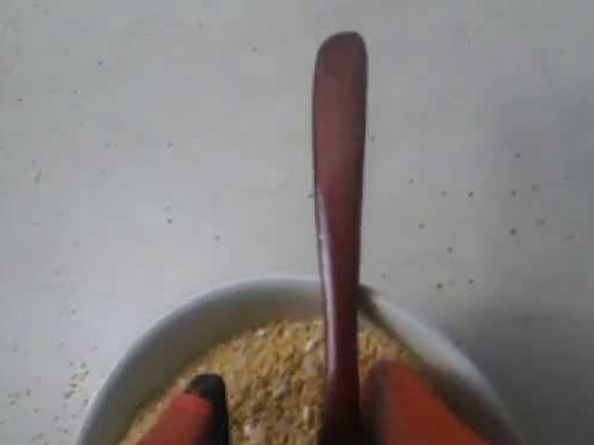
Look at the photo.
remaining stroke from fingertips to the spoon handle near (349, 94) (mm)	20
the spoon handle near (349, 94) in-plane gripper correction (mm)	right by 10, up by 64
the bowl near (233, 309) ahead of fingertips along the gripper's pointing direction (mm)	43
